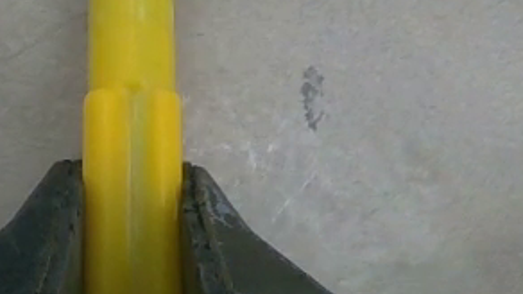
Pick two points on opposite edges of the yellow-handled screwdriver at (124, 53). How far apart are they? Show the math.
Actual size ≈ 1.6 cm
Edges: (89, 53), (174, 53)
Size in pixels = 174 − 89 = 85 px
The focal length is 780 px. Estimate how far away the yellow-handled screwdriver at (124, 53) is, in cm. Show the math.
Depth = focal length × actual size ÷ size in pixels = 780 × 1.6 ÷ 85 = 14.7 cm
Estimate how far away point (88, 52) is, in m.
0.142
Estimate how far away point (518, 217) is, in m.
0.158
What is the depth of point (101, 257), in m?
0.126
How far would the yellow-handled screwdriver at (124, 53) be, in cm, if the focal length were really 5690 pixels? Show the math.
Depth = focal length × actual size ÷ size in pixels = 5690 × 1.6 ÷ 85 = 107.1 cm
